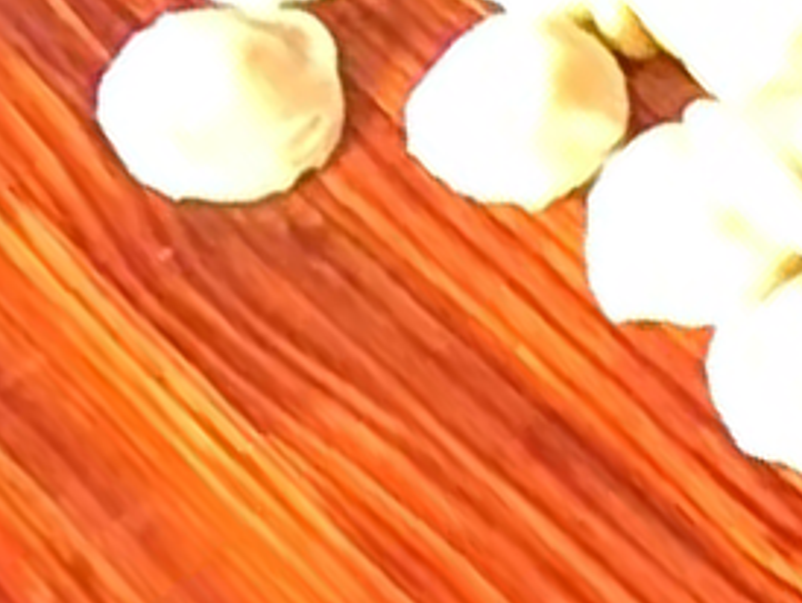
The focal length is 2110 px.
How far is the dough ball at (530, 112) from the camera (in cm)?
77.5
